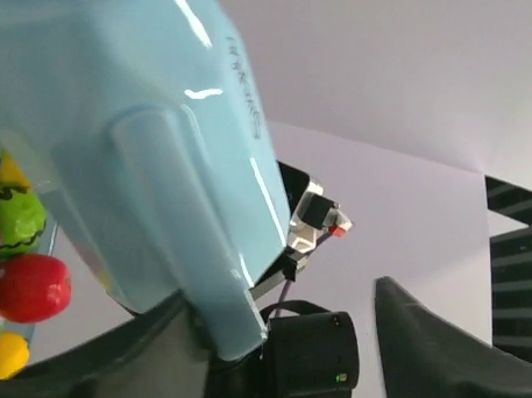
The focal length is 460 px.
Turning the picture 90 degrees anticlockwise into portrait, which half would hold the light blue mug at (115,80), the bottom or top?
Bottom.

If the light blue mug were slid left in the camera's view with the gripper held still, would the two get closer?
No.

